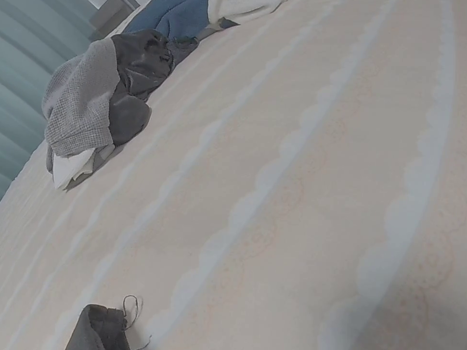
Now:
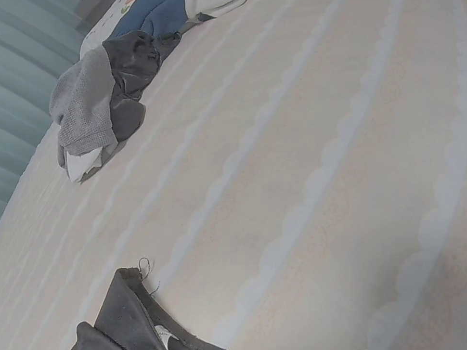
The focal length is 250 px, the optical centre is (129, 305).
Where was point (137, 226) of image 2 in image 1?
[125, 250]
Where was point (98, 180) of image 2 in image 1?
[86, 188]
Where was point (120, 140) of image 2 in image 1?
[117, 144]
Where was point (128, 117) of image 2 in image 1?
[129, 116]
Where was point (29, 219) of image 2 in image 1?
[10, 228]
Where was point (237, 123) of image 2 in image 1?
[273, 125]
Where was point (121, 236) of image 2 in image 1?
[103, 260]
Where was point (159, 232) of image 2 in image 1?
[156, 261]
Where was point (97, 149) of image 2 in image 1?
[89, 151]
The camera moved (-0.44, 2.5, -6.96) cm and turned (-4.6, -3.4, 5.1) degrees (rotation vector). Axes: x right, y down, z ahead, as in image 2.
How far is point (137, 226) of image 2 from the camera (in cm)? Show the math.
Same point in image 1: (125, 250)
Lens distortion: small
Corrected for the turn = (125, 250) rotated by (4.6, 3.4, -5.1) degrees = (134, 228)
Parallax in x = 134 - 137 = -3 px, too small to triangulate
Depth ≈ 25.3 cm
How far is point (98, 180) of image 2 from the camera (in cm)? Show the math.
Same point in image 1: (86, 188)
Lens distortion: too large to triangulate
Depth ≈ 35.8 cm
